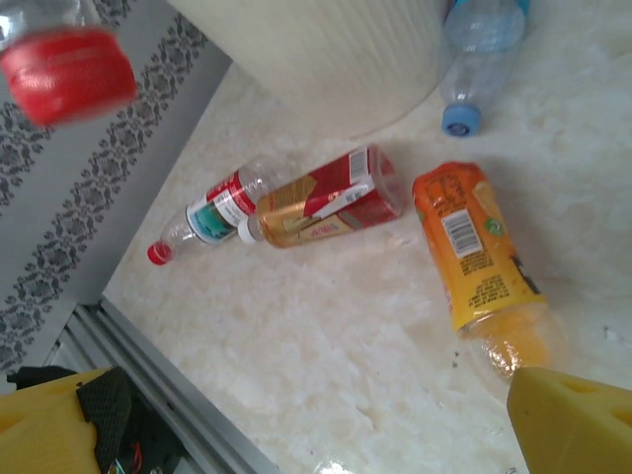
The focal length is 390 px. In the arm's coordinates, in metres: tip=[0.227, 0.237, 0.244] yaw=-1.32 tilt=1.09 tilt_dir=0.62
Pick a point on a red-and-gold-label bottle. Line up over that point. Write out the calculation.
Red-and-gold-label bottle: at (326, 202)
Where the gripper would land: (513, 432)
Offset right in the picture ~ -0.102 m
Offset up in the picture ~ 0.192 m
Picture right, in the arm's axes = (cos(yaw), sin(yaw)) = (cos(-1.32), sin(-1.32)) = (0.248, -0.969)
Picture up, in the arm's axes = (-sin(yaw), cos(yaw)) = (0.969, 0.248)
Move = offset right * picture right + offset up * picture up = -0.102 * (0.248, -0.969) + 0.192 * (0.969, 0.248) = (0.161, 0.146) m
Target = tip + move = (0.227, 0.237) + (0.161, 0.146) = (0.388, 0.383) m
Distance to move = sqrt(0.161**2 + 0.146**2) = 0.217 m
Already lined up (within 0.02 m)? 0.217 >= 0.02, so no
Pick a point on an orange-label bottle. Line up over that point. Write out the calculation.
Orange-label bottle: at (469, 247)
Where the gripper would land: (513, 432)
Offset right in the picture ~ 0.010 m (measured in the arm's xy plane; from this camera angle, the point appears left of the landing spot)
Offset up in the picture ~ 0.112 m
Picture right, in the arm's axes = (cos(yaw), sin(yaw)) = (cos(-1.32), sin(-1.32)) = (0.248, -0.969)
Picture up, in the arm's axes = (-sin(yaw), cos(yaw)) = (0.969, 0.248)
Move = offset right * picture right + offset up * picture up = 0.010 * (0.248, -0.969) + 0.112 * (0.969, 0.248) = (0.111, 0.018) m
Target = tip + move = (0.227, 0.237) + (0.111, 0.018) = (0.338, 0.255) m
Distance to move = sqrt(0.111**2 + 0.018**2) = 0.112 m
Already lined up (within 0.02 m)? 0.112 >= 0.02, so no
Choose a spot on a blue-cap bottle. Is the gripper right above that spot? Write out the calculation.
Blue-cap bottle: at (478, 39)
Where the gripper would land: (513, 432)
Offset right in the picture ~ 0.058 m (measured in the arm's xy plane; from this camera angle, the point appears left of the landing spot)
Offset up in the picture ~ 0.327 m
Picture right, in the arm's axes = (cos(yaw), sin(yaw)) = (cos(-1.32), sin(-1.32)) = (0.248, -0.969)
Picture up, in the arm's axes = (-sin(yaw), cos(yaw)) = (0.969, 0.248)
Move = offset right * picture right + offset up * picture up = 0.058 * (0.248, -0.969) + 0.327 * (0.969, 0.248) = (0.331, 0.025) m
Target = tip + move = (0.227, 0.237) + (0.331, 0.025) = (0.558, 0.262) m
Distance to move = sqrt(0.331**2 + 0.025**2) = 0.332 m
Lined up (within 0.02 m)? 0.332 >= 0.02, so no
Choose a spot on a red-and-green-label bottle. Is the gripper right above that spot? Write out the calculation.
Red-and-green-label bottle: at (213, 217)
Where the gripper would land: (513, 432)
Offset right in the picture ~ -0.267 m
Offset up in the picture ~ 0.242 m
Picture right, in the arm's axes = (cos(yaw), sin(yaw)) = (cos(-1.32), sin(-1.32)) = (0.248, -0.969)
Picture up, in the arm's axes = (-sin(yaw), cos(yaw)) = (0.969, 0.248)
Move = offset right * picture right + offset up * picture up = -0.267 * (0.248, -0.969) + 0.242 * (0.969, 0.248) = (0.168, 0.319) m
Target = tip + move = (0.227, 0.237) + (0.168, 0.319) = (0.395, 0.556) m
Distance to move = sqrt(0.168**2 + 0.319**2) = 0.361 m
Lined up (within 0.02 m)? 0.361 >= 0.02, so no
